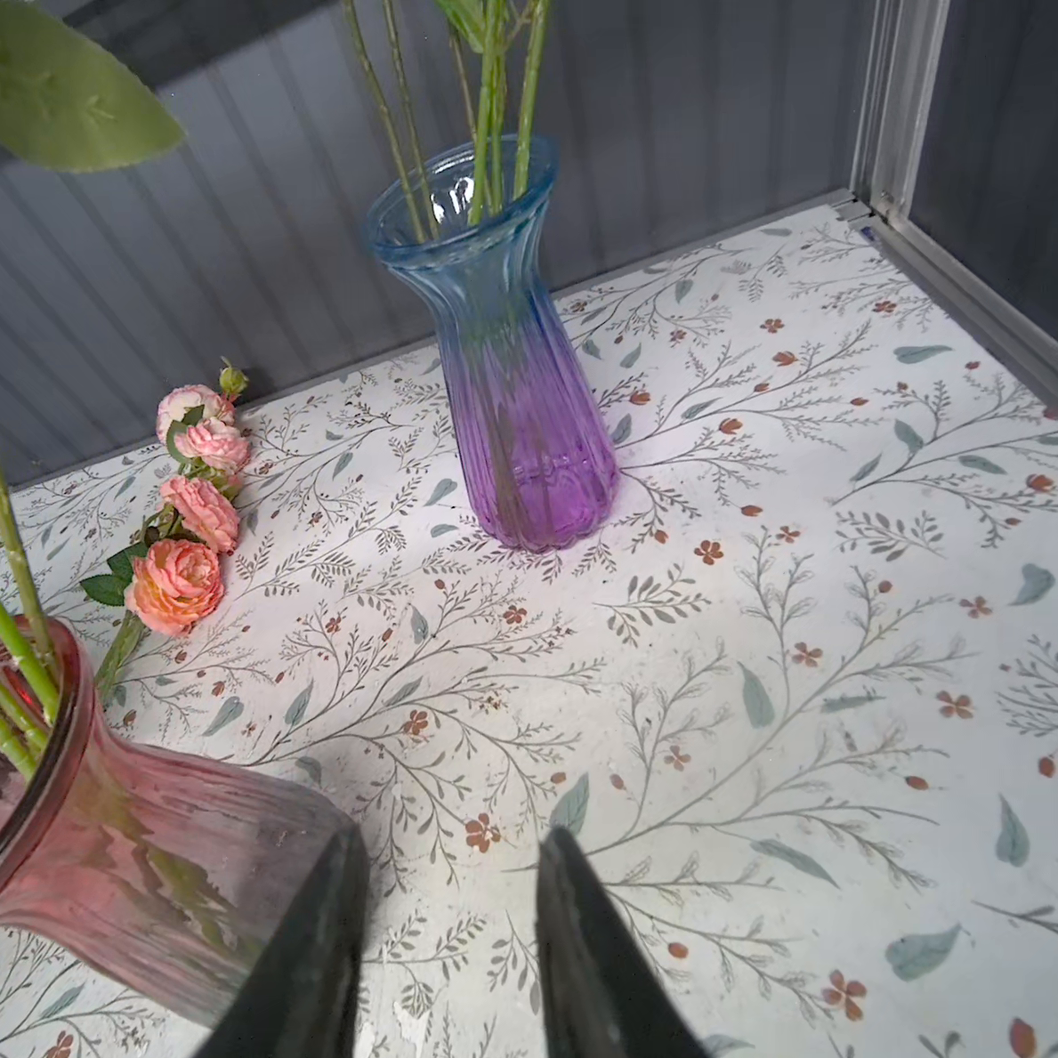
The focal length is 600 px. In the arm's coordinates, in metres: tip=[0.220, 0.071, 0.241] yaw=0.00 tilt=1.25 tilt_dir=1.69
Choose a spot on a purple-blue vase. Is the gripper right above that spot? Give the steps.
Purple-blue vase: pixel (538, 461)
Where the gripper would land: (630, 1026)
Gap right in the image ≈ 0.008 m (measured parallel to the ground, though from here the point appears left of the landing spot)
Gap up in the image ≈ 0.244 m
Image right, in the arm's axes = (cos(yaw), sin(yaw)) = (cos(0.00), sin(0.00)) = (1.000, 0.000)
Image up, in the arm's axes = (-sin(yaw), cos(yaw)) = (0.000, 1.000)
Move = gap right × image right + gap up × image up = 0.008 × (1.000, 0.000) + 0.244 × (0.000, 1.000) = (0.008, 0.244) m
Target = tip + move = (0.220, 0.071) + (0.008, 0.244) = (0.228, 0.315) m
Distance to move = √(0.008² + 0.244²) = 0.244 m
Lined up (within 0.02 m)? 0.244 ≥ 0.02, so no
